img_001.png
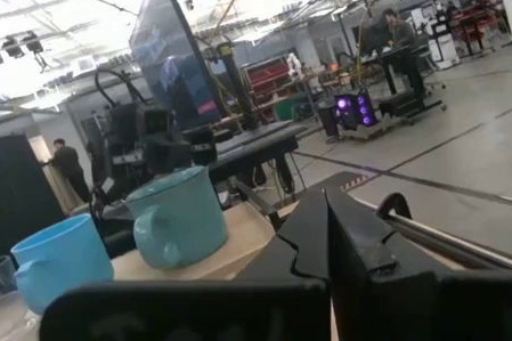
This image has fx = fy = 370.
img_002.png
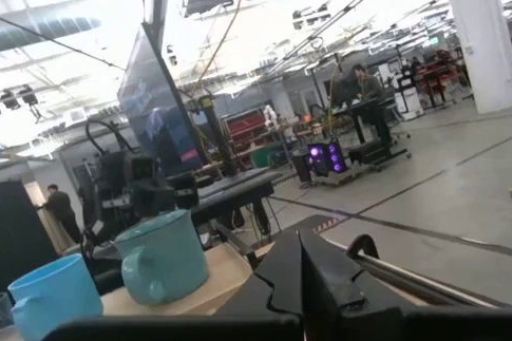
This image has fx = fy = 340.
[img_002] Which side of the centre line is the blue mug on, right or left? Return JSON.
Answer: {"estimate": "left"}
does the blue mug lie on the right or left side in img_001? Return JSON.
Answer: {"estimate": "left"}
